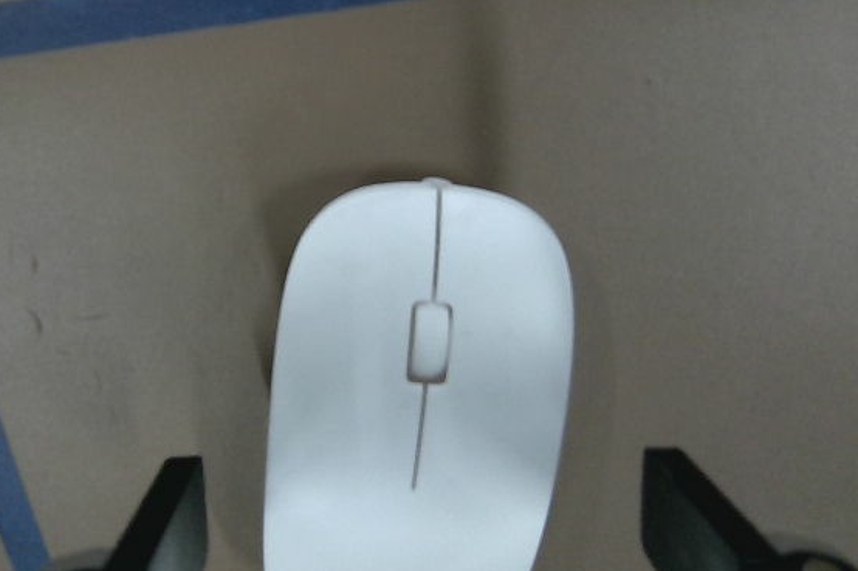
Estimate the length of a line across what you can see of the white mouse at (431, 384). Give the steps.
Real size ≈ 5.8 cm
Edge pixels: (272, 374), (567, 393)
Apparent size = √((567 − 272)² + (393 − 374)²) = 296 px
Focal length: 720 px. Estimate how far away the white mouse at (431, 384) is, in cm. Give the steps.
Depth = focal length × real size ÷ apparent size = 720 × 5.8 ÷ 296 = 14.1 cm
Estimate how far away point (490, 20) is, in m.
0.135
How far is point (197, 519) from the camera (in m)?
0.140
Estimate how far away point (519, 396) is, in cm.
14.0
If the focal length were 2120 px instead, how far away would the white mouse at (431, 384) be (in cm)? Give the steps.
Depth = focal length × real size ÷ apparent size = 2120 × 5.8 ÷ 296 = 41.5 cm
